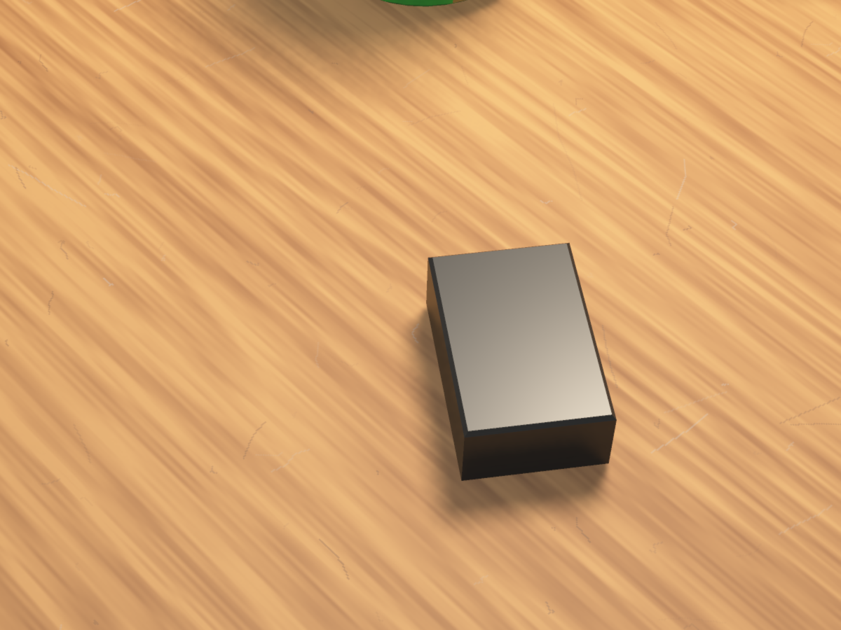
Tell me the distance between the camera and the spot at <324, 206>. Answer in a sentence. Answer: The estimated depth of the spot at <324, 206> from the camera is 0.53 m.
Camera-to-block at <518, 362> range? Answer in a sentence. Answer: The distance between the lens and the block at <518, 362> is 0.47 m.
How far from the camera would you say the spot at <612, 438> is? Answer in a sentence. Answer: From where the picture was taken, the spot at <612, 438> is about 0.47 m away.
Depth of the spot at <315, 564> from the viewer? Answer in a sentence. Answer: From where the picture was taken, the spot at <315, 564> is about 0.46 m away.
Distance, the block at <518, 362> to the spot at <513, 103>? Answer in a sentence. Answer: Between the block at <518, 362> and the spot at <513, 103>, the distance is 0.12 m.
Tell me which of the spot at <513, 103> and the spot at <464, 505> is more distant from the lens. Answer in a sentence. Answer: Ranking the spot at <513, 103> and the spot at <464, 505> by depth, the farther comes out as the spot at <513, 103>.
